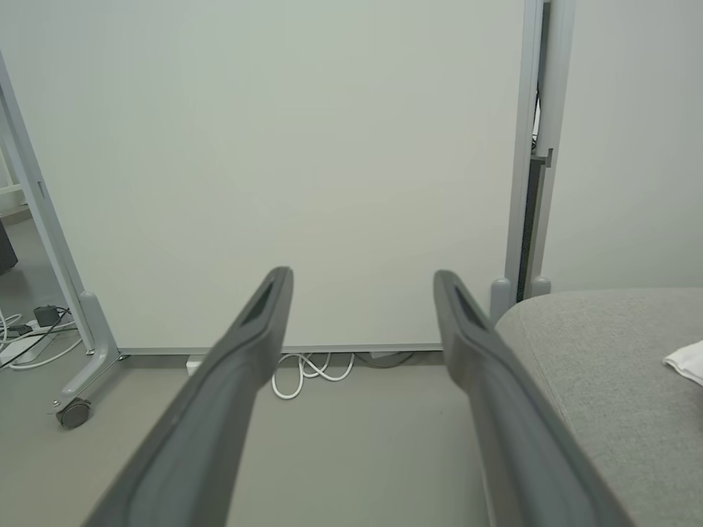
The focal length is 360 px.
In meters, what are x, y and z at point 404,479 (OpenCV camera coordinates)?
(0.092, 0.380, 0.621)

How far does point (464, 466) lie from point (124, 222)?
33.24 inches

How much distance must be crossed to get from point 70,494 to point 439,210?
87.1cm

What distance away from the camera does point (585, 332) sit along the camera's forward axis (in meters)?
0.378

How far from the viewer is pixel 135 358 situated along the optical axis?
1.024 meters

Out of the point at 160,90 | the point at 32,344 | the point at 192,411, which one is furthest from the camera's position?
the point at 32,344

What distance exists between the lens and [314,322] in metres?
0.841

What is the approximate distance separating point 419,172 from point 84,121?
0.665 metres

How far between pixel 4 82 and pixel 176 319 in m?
0.590

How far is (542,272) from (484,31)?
0.471 meters

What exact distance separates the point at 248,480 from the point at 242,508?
49 millimetres

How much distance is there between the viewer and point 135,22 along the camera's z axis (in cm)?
62.5

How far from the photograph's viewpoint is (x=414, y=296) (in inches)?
30.88

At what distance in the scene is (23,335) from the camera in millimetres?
1142

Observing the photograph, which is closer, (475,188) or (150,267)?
(475,188)

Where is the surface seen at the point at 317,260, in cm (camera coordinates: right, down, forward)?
(-7.4, -0.5, 77.5)

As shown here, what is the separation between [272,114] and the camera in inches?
26.17

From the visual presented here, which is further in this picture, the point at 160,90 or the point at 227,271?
the point at 227,271

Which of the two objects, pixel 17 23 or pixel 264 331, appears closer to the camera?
pixel 264 331

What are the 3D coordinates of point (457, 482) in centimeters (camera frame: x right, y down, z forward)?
(18.1, 37.8, 60.3)

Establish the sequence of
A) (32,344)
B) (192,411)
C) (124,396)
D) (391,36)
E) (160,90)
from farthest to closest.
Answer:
(32,344)
(124,396)
(160,90)
(391,36)
(192,411)

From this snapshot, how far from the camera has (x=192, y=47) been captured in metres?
0.632

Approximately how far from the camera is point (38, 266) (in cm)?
187.2
